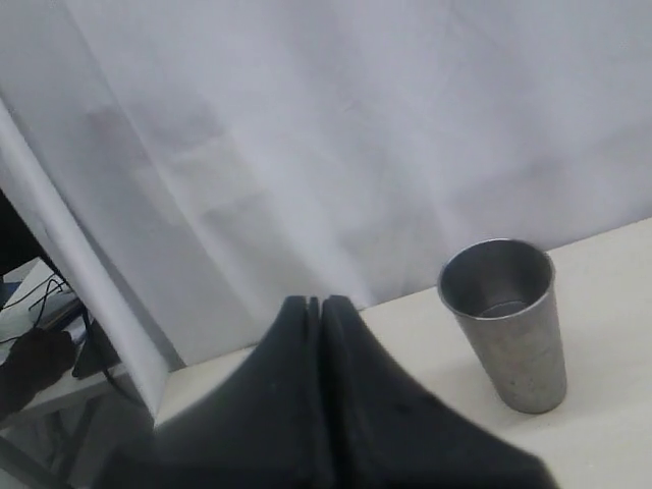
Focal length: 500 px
**Question:** Is the gap between the camera and the white curtain at [356, 131] smaller than 0.7m?
**Answer:** Yep

**Question:** Which is nearer in depth, the spot at [229, 286] or the spot at [18, 169]?
**Answer:** Looking at the spot at [229, 286] and the spot at [18, 169], the camera sits closer to the spot at [18, 169].

**Question:** From the camera, how far is the spot at [157, 148]? (in meters)
**Answer:** The estimated depth of the spot at [157, 148] from the camera is 0.507m.

**Question:** At what distance from the camera does the spot at [263, 50] appear? (in meters)
**Answer:** The depth of the spot at [263, 50] is 0.467m.

**Question:** Less than 0.2m from the camera: is that where the spot at [408, 49] is?
**Answer:** Nope

